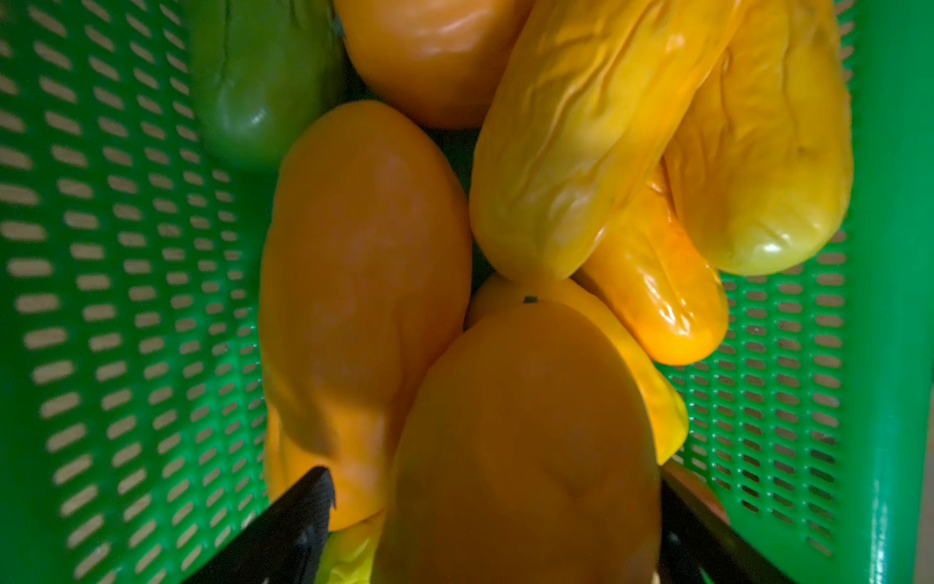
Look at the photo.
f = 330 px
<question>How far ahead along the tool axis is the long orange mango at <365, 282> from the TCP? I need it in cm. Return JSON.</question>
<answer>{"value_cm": 2.4}</answer>
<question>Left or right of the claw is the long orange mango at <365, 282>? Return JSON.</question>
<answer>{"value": "left"}</answer>
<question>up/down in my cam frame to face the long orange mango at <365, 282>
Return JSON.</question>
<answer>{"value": "up"}</answer>
